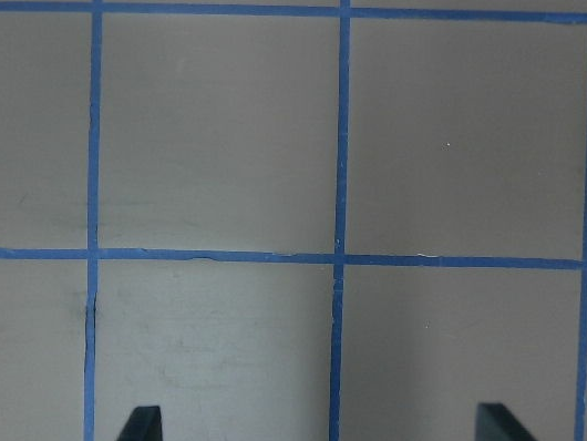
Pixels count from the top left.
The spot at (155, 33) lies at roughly 49.6 cm from the camera.
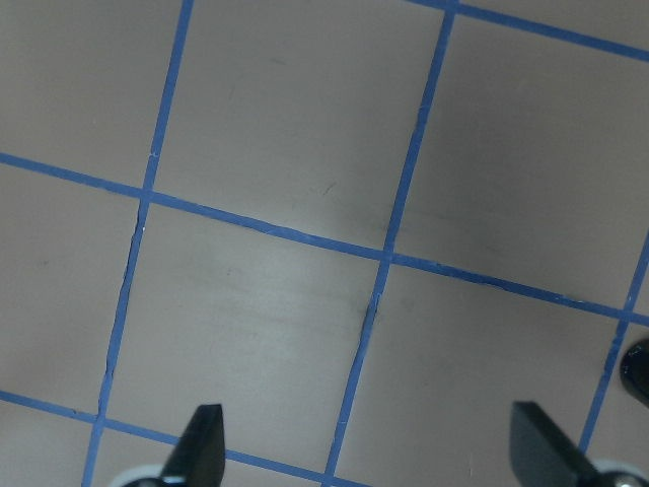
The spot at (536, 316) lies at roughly 45.9 cm from the camera.
